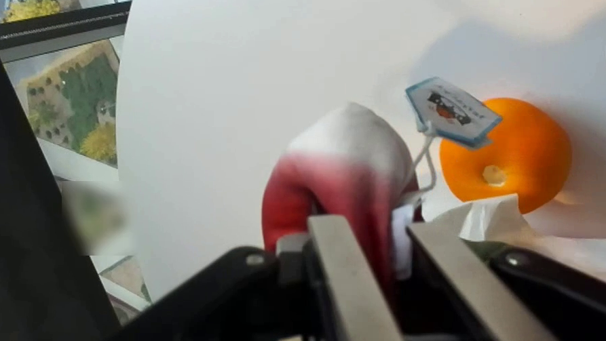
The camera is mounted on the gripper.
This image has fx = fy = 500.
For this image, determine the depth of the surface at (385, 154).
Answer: The camera is 15.3 cm from the surface at (385, 154).
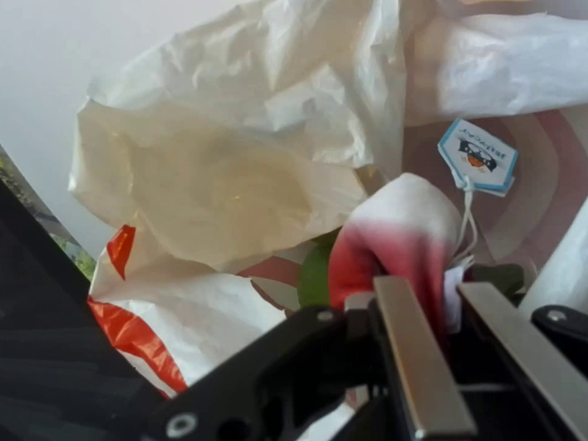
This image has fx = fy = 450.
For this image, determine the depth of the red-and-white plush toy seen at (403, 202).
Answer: The camera is 15.1 cm from the red-and-white plush toy seen at (403, 202).
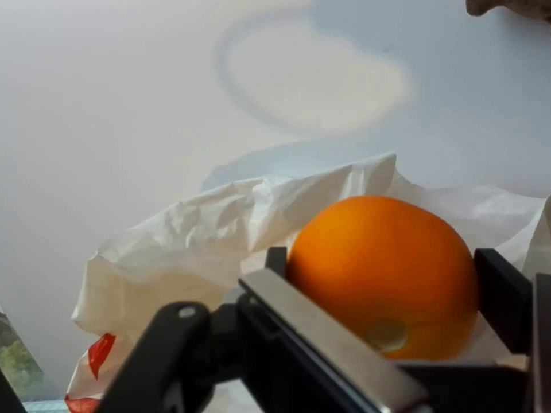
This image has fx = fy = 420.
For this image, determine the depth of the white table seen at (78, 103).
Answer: The camera is 38.8 cm from the white table seen at (78, 103).
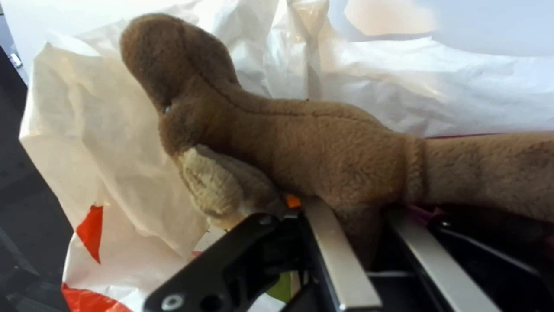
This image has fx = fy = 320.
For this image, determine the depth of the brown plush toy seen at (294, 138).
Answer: The camera is 12.4 cm from the brown plush toy seen at (294, 138).
